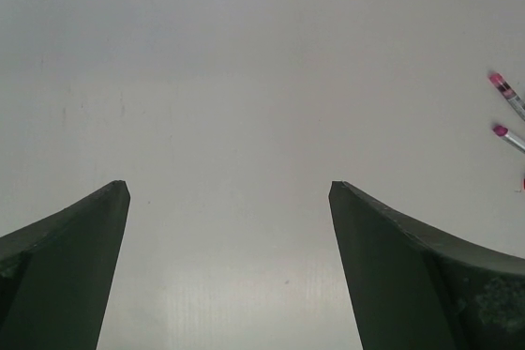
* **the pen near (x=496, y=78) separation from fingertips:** 36.9 cm.
